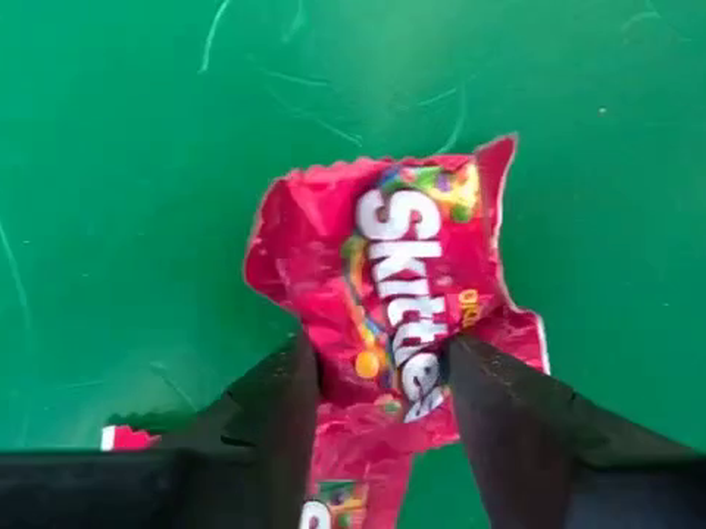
Question: Find out if the spot at 162,24 is farther than 0.1 m from the camera
a: Yes
b: No
Answer: b

Question: How far back from the lens is the spot at 681,206?
a: 0.055 m
b: 0.108 m
c: 0.211 m
Answer: b

Question: What's the camera depth reading for the spot at 122,299?
a: 0.202 m
b: 0.094 m
c: 0.432 m
Answer: b

